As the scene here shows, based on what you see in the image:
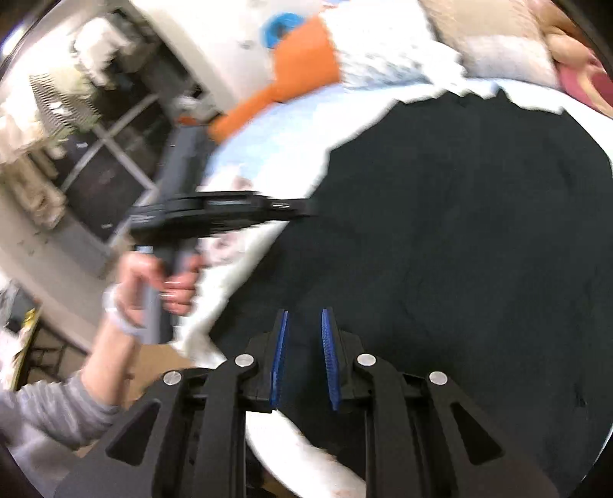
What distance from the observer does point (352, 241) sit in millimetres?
281

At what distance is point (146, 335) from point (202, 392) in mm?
178

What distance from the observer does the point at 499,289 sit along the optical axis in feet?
0.494

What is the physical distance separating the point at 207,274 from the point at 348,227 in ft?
0.952

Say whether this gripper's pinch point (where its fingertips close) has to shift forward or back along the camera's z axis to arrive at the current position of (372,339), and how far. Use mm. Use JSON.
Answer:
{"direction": "forward", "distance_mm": 64}

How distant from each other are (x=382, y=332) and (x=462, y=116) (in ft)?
1.390

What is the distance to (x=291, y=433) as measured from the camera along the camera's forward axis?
179mm

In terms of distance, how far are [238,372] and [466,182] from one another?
302 mm

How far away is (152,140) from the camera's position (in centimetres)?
215.7

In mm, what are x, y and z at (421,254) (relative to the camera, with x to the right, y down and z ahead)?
(113, 1, 214)

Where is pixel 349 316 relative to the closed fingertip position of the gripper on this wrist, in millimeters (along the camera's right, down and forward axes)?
(41, 25, 92)

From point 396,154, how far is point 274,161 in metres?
0.379

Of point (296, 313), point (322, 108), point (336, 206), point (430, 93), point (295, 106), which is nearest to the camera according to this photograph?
point (296, 313)

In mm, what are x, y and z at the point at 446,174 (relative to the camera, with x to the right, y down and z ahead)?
(184, -103, 259)

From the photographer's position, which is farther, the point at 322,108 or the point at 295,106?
the point at 295,106

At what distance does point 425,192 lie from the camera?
0.855ft

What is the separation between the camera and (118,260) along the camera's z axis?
6.822 ft

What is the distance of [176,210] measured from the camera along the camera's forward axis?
0.183 meters

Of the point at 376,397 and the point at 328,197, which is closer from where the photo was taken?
the point at 376,397

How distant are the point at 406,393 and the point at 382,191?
284 millimetres

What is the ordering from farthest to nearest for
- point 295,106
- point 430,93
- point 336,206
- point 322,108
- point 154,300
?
point 295,106
point 322,108
point 430,93
point 336,206
point 154,300

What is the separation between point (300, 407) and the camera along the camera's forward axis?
0.623 ft

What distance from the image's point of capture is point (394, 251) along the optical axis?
0.236 meters

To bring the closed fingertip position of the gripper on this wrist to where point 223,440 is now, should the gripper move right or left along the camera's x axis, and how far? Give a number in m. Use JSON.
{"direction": "left", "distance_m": 0.022}

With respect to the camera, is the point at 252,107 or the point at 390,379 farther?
the point at 252,107

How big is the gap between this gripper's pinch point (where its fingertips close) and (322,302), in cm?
12.5

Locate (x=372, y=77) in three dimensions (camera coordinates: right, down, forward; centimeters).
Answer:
(24.2, -64.4, 66.0)
